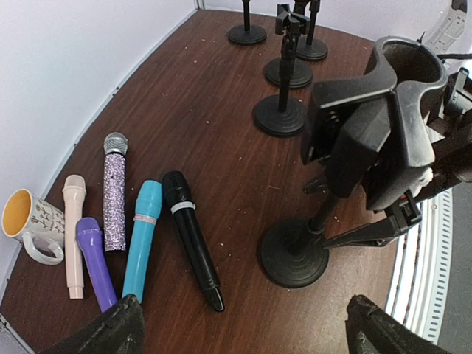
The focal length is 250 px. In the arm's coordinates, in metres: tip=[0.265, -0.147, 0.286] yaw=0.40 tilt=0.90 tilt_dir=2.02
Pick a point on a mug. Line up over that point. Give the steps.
Mug: pixel (41, 220)
Spot straight below the gripper: (256, 305)
Gap right in the image ≈ -0.349 m
Gap up in the image ≈ 0.094 m
Image right, in the arm's axes = (cos(yaw), sin(yaw)) = (cos(0.40), sin(0.40)) = (0.921, 0.389)
Image up, in the arm's axes = (-sin(yaw), cos(yaw)) = (-0.389, 0.921)
Move = gap right × image right + gap up × image up = -0.349 × (0.921, 0.389) + 0.094 × (-0.389, 0.921) = (-0.358, -0.049) m
New position = tip + move = (0.265, -0.147) + (-0.358, -0.049) = (-0.093, -0.196) m
Length of the move = √((-0.358)² + (-0.049)²) = 0.361 m
Already lined up (within 0.02 m)? 0.361 ≥ 0.02, so no
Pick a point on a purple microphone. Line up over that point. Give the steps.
Purple microphone: pixel (89, 232)
Spot straight below the gripper: (256, 305)
Gap right in the image ≈ -0.273 m
Gap up in the image ≈ 0.094 m
Image right, in the arm's axes = (cos(yaw), sin(yaw)) = (cos(0.40), sin(0.40)) = (0.921, 0.389)
Image up, in the arm's axes = (-sin(yaw), cos(yaw)) = (-0.389, 0.921)
Move = gap right × image right + gap up × image up = -0.273 × (0.921, 0.389) + 0.094 × (-0.389, 0.921) = (-0.288, -0.020) m
New position = tip + move = (0.265, -0.147) + (-0.288, -0.020) = (-0.023, -0.167) m
Length of the move = √((-0.288)² + (-0.020)²) = 0.289 m
Already lined up (within 0.02 m)? 0.289 ≥ 0.02, so no
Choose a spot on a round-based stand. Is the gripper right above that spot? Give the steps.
Round-based stand: pixel (292, 265)
Spot straight below the gripper: (256, 305)
Gap right in the image ≈ 0.054 m
Gap up in the image ≈ 0.058 m
Image right, in the arm's axes = (cos(yaw), sin(yaw)) = (cos(0.40), sin(0.40)) = (0.921, 0.389)
Image up, in the arm's axes = (-sin(yaw), cos(yaw)) = (-0.389, 0.921)
Move = gap right × image right + gap up × image up = 0.054 × (0.921, 0.389) + 0.058 × (-0.389, 0.921) = (0.027, 0.074) m
New position = tip + move = (0.265, -0.147) + (0.027, 0.074) = (0.292, -0.073) m
Length of the move = √(0.027² + 0.074²) = 0.079 m
Lined up (within 0.02 m)? 0.079 ≥ 0.02, so no
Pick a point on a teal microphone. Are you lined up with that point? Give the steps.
Teal microphone: pixel (150, 197)
Spot straight below the gripper: (256, 305)
Gap right in the image ≈ -0.168 m
Gap up in the image ≈ 0.160 m
Image right, in the arm's axes = (cos(yaw), sin(yaw)) = (cos(0.40), sin(0.40)) = (0.921, 0.389)
Image up, in the arm's axes = (-sin(yaw), cos(yaw)) = (-0.389, 0.921)
Move = gap right × image right + gap up × image up = -0.168 × (0.921, 0.389) + 0.160 × (-0.389, 0.921) = (-0.217, 0.082) m
New position = tip + move = (0.265, -0.147) + (-0.217, 0.082) = (0.048, -0.065) m
Length of the move = √((-0.217)² + 0.082²) = 0.232 m
Lined up (within 0.02 m)? 0.232 ≥ 0.02, so no
